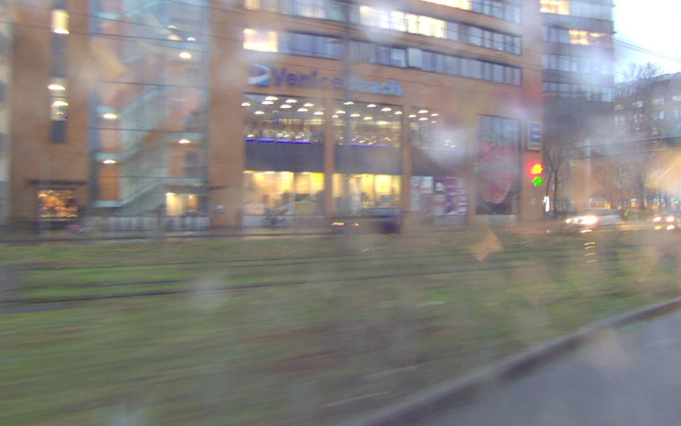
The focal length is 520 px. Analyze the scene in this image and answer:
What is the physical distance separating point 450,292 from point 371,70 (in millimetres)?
4440

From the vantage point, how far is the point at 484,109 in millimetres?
51552

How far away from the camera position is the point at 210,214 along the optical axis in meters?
40.8

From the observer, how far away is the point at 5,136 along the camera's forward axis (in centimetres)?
3637

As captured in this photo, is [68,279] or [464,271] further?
[464,271]

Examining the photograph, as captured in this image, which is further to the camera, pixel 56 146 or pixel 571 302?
pixel 56 146

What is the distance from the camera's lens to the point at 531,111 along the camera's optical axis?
183 ft

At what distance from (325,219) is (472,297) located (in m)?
36.2

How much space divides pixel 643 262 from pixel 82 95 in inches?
1484

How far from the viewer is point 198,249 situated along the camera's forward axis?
17.0 metres

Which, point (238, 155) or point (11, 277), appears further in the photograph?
point (238, 155)

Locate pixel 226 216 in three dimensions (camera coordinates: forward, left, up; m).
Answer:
(41.19, 9.05, -0.23)

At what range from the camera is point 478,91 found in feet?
169

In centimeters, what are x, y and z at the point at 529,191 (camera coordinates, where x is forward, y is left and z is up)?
(5547, -2000, 227)

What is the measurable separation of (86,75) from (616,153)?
142 ft

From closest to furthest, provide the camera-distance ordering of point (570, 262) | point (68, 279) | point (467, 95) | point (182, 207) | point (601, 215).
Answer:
point (68, 279) < point (570, 262) < point (601, 215) < point (182, 207) < point (467, 95)

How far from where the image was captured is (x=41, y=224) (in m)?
34.6

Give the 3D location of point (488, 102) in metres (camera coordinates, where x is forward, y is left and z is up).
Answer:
(52.03, -14.78, 10.61)

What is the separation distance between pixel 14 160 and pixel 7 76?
19.1ft

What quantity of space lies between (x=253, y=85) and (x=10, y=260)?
30.3 meters

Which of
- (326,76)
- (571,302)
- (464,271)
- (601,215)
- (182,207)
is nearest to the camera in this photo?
(326,76)

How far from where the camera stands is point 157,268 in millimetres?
12238

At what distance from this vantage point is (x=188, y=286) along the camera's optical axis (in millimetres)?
9723
